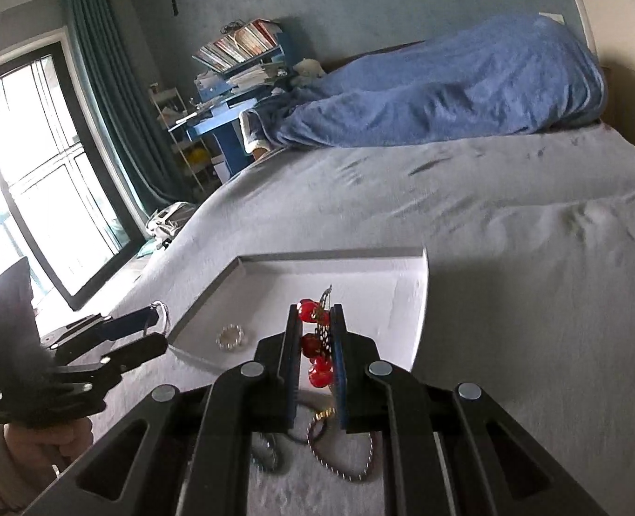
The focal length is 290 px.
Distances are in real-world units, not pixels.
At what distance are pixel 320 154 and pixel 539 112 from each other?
74.8cm

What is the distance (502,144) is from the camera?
0.589m

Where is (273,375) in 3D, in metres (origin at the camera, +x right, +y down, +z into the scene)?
(-0.013, 0.036, 0.082)

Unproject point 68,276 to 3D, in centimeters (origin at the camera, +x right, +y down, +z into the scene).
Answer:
(-183.1, 16.6, 151.6)

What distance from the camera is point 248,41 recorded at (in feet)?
4.479

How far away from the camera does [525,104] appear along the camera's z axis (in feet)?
1.880

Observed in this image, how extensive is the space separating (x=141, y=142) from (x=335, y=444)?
2213 millimetres

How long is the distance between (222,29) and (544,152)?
6.473 ft

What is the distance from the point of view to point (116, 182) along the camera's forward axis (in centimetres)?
173.8

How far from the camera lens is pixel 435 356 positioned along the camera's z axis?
0.238 m

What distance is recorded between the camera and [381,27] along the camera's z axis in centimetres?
122.7

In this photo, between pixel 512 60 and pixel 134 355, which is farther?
pixel 512 60

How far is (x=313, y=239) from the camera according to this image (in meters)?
0.494

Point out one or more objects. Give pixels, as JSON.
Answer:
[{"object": "window", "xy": [14, 172]}, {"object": "small beaded ring", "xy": [230, 336]}, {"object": "dark bead bracelet", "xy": [344, 457]}]

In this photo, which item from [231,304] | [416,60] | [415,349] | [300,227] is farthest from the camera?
[416,60]

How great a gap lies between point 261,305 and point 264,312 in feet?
0.057

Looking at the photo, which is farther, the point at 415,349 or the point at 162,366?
the point at 162,366

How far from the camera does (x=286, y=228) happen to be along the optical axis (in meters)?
0.562
